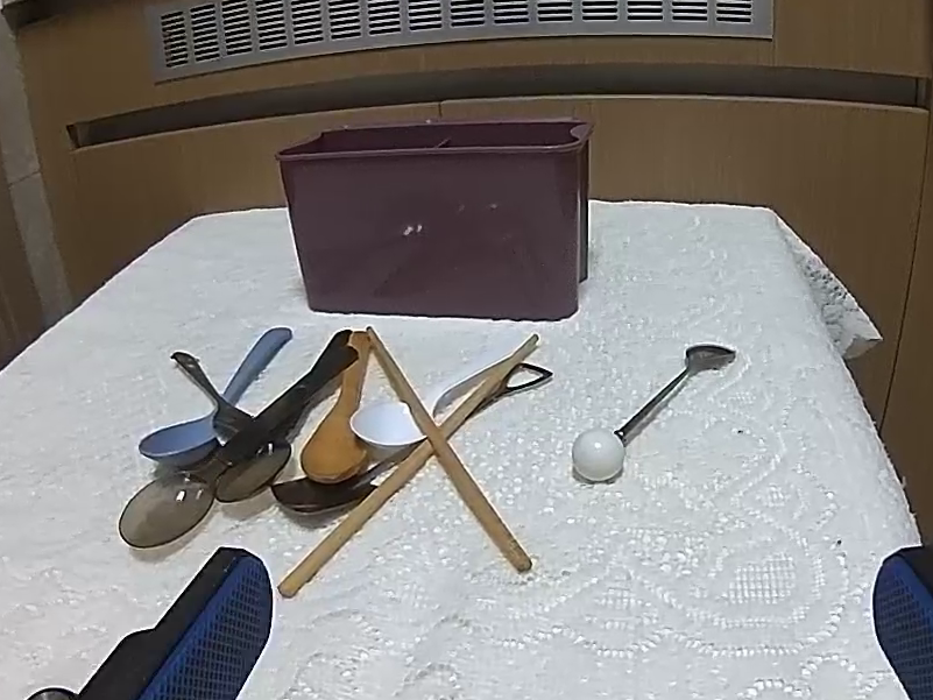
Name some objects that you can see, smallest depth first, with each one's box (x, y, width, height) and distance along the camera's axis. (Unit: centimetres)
- metal spoon with white ball: [572, 344, 164, 139], 29.1 cm
- blue spoon: [139, 327, 153, 141], 29.7 cm
- wooden spoon: [299, 332, 73, 151], 30.1 cm
- white spoon: [349, 367, 141, 84], 32.2 cm
- purple plastic utensil holder: [278, 119, 313, 201], 40.1 cm

